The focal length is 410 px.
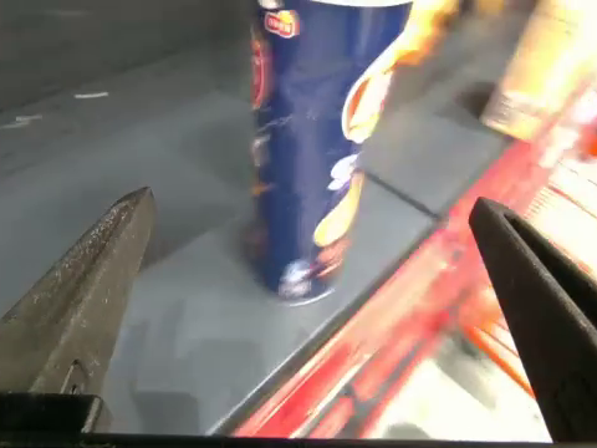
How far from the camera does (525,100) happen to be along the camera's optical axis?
0.45 m

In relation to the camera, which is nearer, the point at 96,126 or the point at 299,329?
the point at 299,329

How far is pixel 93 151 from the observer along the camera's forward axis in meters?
0.37

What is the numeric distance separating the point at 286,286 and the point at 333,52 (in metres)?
0.16

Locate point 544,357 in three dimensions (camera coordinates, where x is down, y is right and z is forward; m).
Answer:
(0.031, 0.056, 0.094)

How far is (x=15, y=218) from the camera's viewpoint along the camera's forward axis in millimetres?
308

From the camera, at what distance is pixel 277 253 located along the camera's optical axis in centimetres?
27.2

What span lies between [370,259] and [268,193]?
0.12 m

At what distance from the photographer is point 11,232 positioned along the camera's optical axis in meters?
0.30

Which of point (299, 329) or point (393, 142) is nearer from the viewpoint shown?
point (299, 329)

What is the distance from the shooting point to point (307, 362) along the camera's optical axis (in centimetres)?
26.4

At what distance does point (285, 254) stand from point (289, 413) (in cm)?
9.8

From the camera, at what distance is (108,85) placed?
0.36 meters

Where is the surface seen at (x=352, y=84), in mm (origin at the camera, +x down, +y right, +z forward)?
(-66, 25, 194)

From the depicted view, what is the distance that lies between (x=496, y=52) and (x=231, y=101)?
0.43 meters

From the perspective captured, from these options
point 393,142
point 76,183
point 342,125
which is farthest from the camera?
point 393,142

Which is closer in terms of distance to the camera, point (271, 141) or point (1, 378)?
point (1, 378)

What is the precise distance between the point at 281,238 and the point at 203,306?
0.07 meters

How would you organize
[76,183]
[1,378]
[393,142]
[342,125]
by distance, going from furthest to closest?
[393,142]
[76,183]
[342,125]
[1,378]

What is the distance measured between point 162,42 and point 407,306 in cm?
31.7

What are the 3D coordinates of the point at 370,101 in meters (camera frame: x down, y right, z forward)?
(-0.062, 0.036, 0.208)

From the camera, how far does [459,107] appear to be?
1.672 ft

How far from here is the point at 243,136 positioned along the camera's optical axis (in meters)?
0.41
